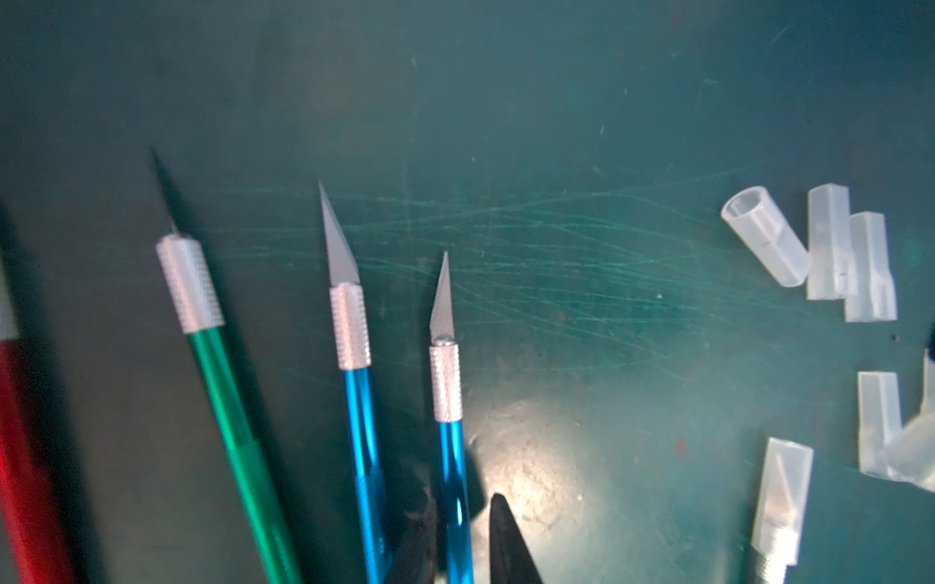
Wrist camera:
Tell the distance of the fingers tips to the blue carving knife seen at <447, 385>. I need it in cm. No need to be exact. Answer in JSON.
Answer:
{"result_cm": 3}
